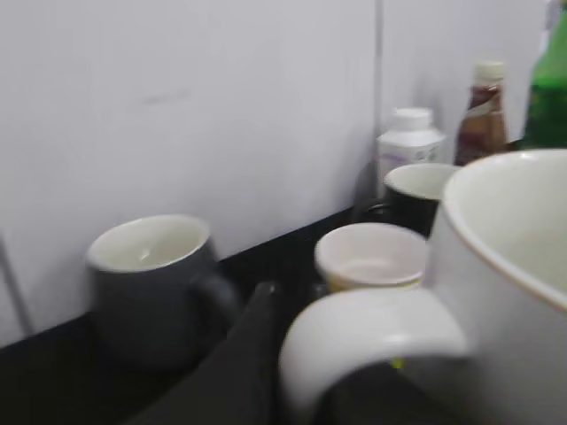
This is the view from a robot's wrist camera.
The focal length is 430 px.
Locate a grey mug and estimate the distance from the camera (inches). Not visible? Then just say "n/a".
151,279, 10.7 inches

